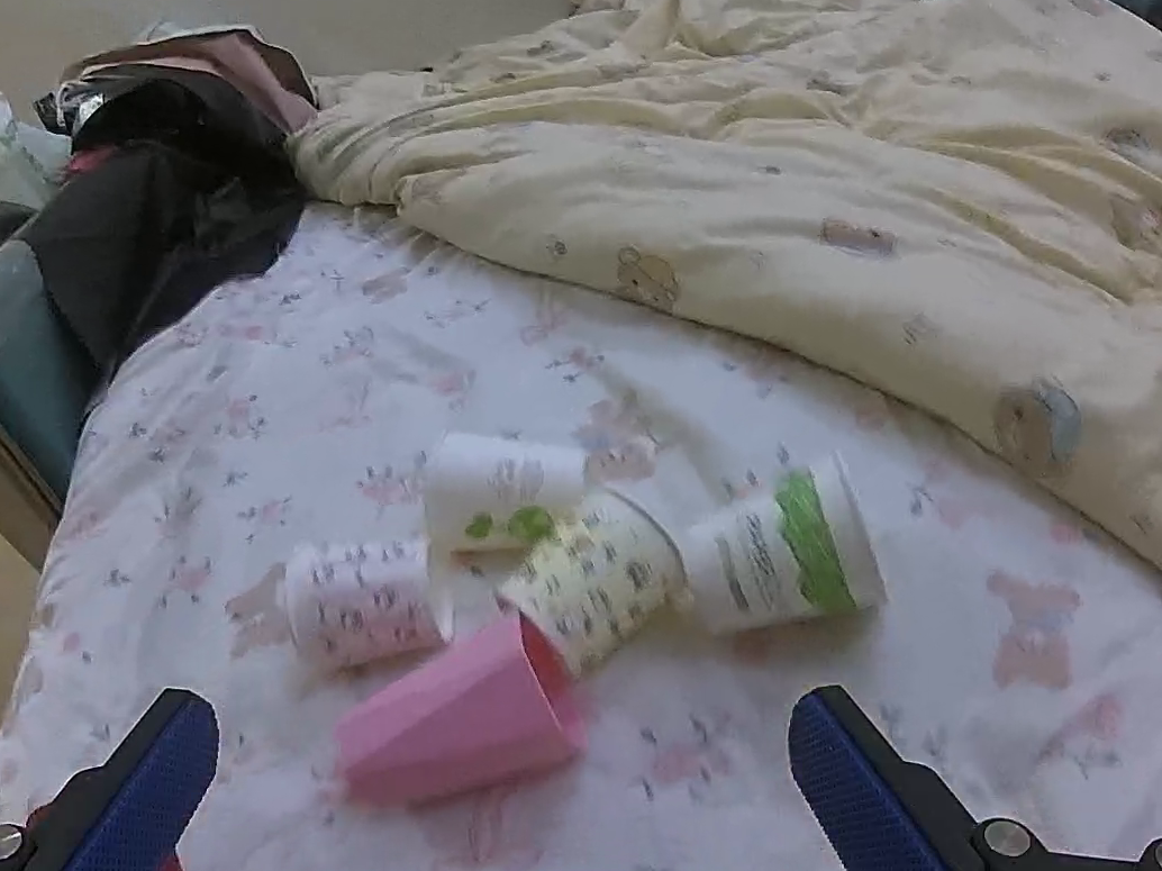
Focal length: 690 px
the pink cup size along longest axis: 0.108 m
